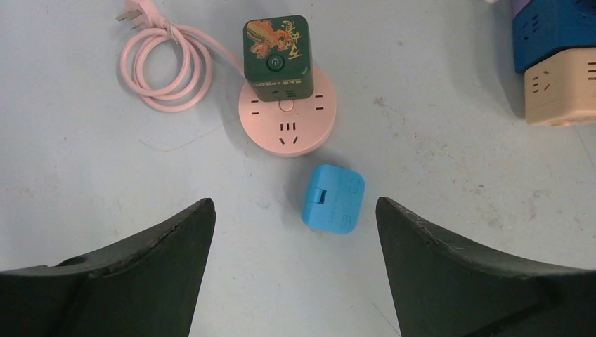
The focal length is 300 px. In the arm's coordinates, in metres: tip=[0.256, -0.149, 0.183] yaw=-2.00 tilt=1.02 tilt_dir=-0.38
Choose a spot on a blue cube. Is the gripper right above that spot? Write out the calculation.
Blue cube: pixel (555, 22)
Spot straight below the gripper: (309, 207)
Error right in the image ≈ 0.221 m
Error up in the image ≈ 0.162 m
Image right, in the arm's axes = (cos(yaw), sin(yaw)) = (cos(-2.00), sin(-2.00)) = (-0.416, -0.909)
Image up, in the arm's axes = (-sin(yaw), cos(yaw)) = (0.909, -0.416)
Move = error right × image right + error up × image up = 0.221 × (-0.416, -0.909) + 0.162 × (0.909, -0.416) = (0.055, -0.268) m
Goal = tip + move = (0.256, -0.149) + (0.055, -0.268) = (0.311, -0.417) m
Length of the move = √(0.055² + (-0.268)²) = 0.274 m
Lined up (within 0.02 m)? 0.274 ≥ 0.02, so no
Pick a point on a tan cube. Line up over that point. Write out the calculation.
Tan cube: pixel (559, 80)
Spot straight below the gripper: (309, 207)
Error right in the image ≈ 0.222 m
Error up in the image ≈ 0.109 m
Image right, in the arm's axes = (cos(yaw), sin(yaw)) = (cos(-2.00), sin(-2.00)) = (-0.416, -0.909)
Image up, in the arm's axes = (-sin(yaw), cos(yaw)) = (0.909, -0.416)
Move = error right × image right + error up × image up = 0.222 × (-0.416, -0.909) + 0.109 × (0.909, -0.416) = (0.007, -0.247) m
Goal = tip + move = (0.256, -0.149) + (0.007, -0.247) = (0.263, -0.396) m
Length of the move = √(0.007² + (-0.247)²) = 0.247 m
Lined up before moving (within 0.02 m)? 0.247 ≥ 0.02, so no
